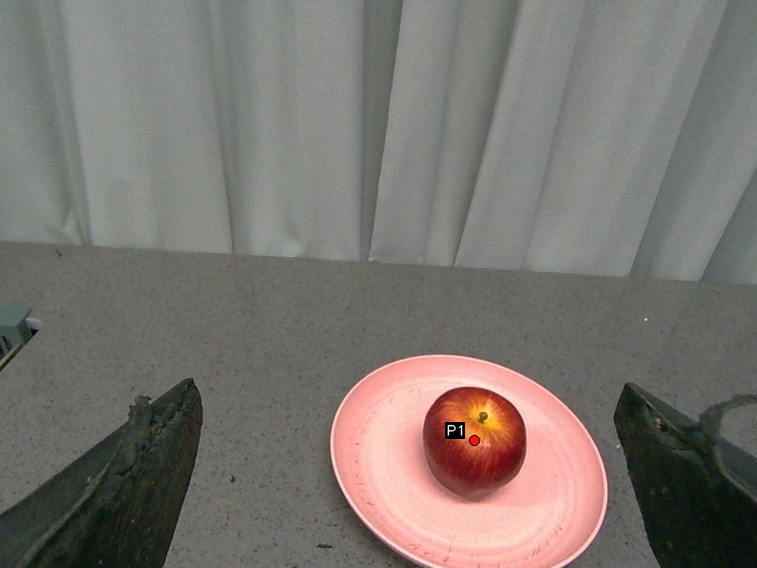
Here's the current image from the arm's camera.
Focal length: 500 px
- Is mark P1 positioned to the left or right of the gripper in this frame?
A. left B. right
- B
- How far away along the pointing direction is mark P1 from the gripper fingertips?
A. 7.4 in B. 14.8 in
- A
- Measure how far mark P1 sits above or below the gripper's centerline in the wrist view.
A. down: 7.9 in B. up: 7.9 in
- A
